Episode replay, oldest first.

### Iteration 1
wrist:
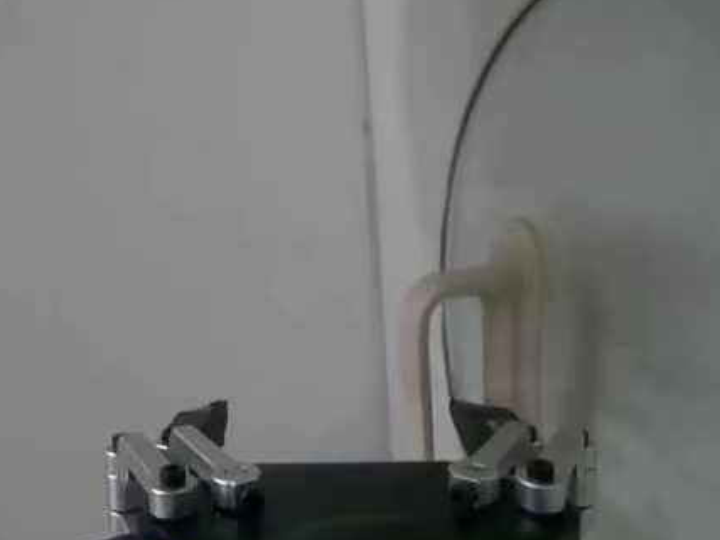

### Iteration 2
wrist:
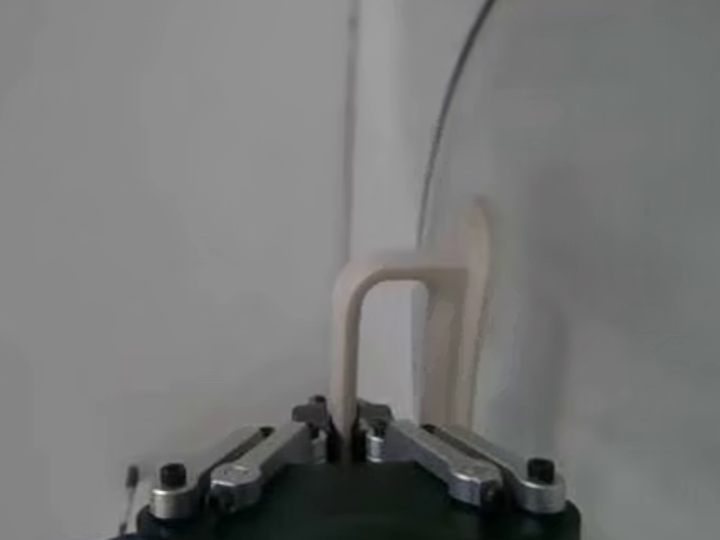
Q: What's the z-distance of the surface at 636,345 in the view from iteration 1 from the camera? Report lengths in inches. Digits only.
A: 7.4
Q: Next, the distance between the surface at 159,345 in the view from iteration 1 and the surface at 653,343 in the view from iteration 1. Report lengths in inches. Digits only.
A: 17.0
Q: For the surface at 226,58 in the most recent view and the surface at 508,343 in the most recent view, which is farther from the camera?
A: surface at 226,58 in the most recent view
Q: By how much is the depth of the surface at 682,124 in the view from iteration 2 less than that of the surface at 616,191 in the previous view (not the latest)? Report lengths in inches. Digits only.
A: 1.5
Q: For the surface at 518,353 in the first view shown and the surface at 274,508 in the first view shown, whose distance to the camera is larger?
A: surface at 518,353 in the first view shown
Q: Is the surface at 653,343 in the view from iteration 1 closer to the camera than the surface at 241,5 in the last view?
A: yes
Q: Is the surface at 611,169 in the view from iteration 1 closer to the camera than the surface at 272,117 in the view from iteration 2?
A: yes
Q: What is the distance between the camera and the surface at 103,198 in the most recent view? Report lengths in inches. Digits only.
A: 17.9
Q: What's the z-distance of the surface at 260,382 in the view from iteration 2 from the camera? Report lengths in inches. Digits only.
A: 21.2
